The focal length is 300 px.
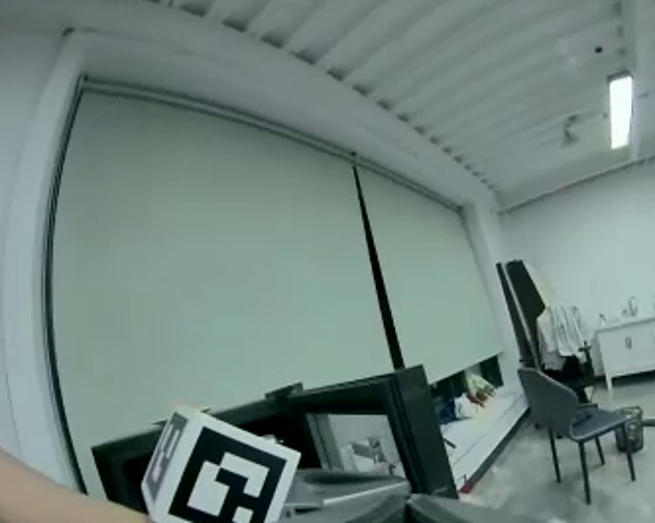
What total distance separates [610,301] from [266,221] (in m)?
3.54

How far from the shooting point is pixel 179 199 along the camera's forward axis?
4.401ft

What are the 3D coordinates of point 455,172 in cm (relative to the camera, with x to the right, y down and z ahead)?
(124.8, -97.1, 292.3)

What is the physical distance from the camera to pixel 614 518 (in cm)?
59.4

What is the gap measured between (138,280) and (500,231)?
3.71 m

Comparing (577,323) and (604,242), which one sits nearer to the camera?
(577,323)

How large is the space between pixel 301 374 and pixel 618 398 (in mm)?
3051

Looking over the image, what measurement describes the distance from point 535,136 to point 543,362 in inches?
91.04

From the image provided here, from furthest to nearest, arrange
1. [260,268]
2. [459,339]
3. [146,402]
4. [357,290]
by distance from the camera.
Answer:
1. [459,339]
2. [357,290]
3. [260,268]
4. [146,402]

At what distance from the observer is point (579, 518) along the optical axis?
0.72m

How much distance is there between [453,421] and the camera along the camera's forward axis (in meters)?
1.94

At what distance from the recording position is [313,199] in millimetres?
1849

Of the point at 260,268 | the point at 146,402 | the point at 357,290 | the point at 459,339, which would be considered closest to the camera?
the point at 146,402

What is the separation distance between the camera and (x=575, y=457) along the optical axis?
123.6 centimetres

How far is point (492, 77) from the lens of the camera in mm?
1952

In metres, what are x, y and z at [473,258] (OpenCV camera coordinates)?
(1.539, -0.089, 2.991)

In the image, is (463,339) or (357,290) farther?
(463,339)

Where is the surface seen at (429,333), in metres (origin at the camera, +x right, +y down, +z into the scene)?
(0.742, 0.511, 2.050)

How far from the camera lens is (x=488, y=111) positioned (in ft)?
7.48

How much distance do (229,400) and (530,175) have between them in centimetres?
388.7

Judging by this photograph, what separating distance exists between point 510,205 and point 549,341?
77.46 inches

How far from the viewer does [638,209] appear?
2316mm

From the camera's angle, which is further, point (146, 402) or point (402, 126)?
point (402, 126)
